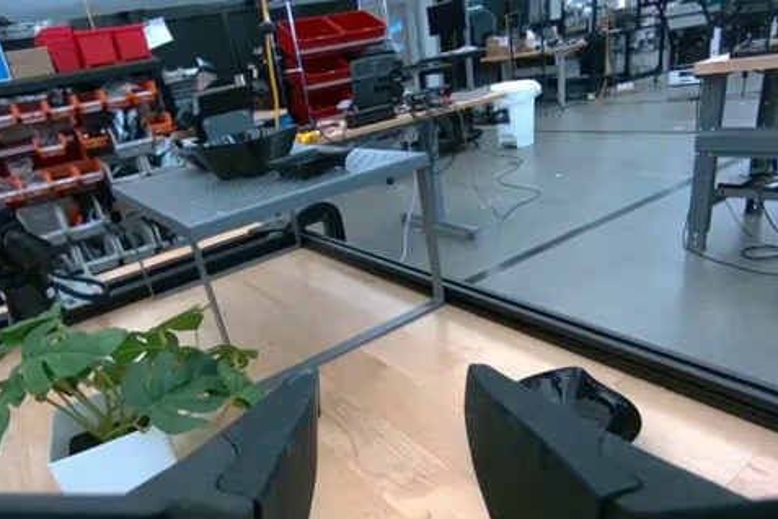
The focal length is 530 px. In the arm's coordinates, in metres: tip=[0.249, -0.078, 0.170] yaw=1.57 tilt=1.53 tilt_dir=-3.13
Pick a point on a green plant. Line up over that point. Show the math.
Green plant: pixel (165, 382)
Where the gripper would land: below the picture
Gap right in the picture: about -0.127 m
Gap up in the picture: about 0.164 m
Picture right, in the arm's axes = (cos(yaw), sin(yaw)) = (cos(1.57), sin(1.57)) = (0.001, 1.000)
Picture up, in the arm's axes = (-sin(yaw), cos(yaw)) = (-1.000, 0.001)
Move = gap right * picture right + gap up * picture up = -0.127 * (0.001, 1.000) + 0.164 * (-1.000, 0.001) = (-0.164, -0.127) m
Target = tip + move = (0.249, -0.078) + (-0.164, -0.127) = (0.085, -0.205) m
Distance to move = sqrt((-0.164)^2 + (-0.127)^2) = 0.207 m
Lined up before moving (within 0.02 m)? 0.207 >= 0.02, so no
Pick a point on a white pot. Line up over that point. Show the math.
White pot: pixel (111, 467)
Where the gripper would land: below the picture
Gap right in the picture: about -0.180 m
Gap up in the picture: about 0.165 m
Picture right, in the arm's axes = (cos(yaw), sin(yaw)) = (cos(1.57), sin(1.57)) = (0.001, 1.000)
Picture up, in the arm's axes = (-sin(yaw), cos(yaw)) = (-1.000, 0.001)
Move = gap right * picture right + gap up * picture up = -0.180 * (0.001, 1.000) + 0.165 * (-1.000, 0.001) = (-0.165, -0.180) m
Target = tip + move = (0.249, -0.078) + (-0.165, -0.180) = (0.084, -0.258) m
Distance to move = sqrt((-0.165)^2 + (-0.180)^2) = 0.244 m
Lined up before moving (within 0.02 m)? 0.244 >= 0.02, so no
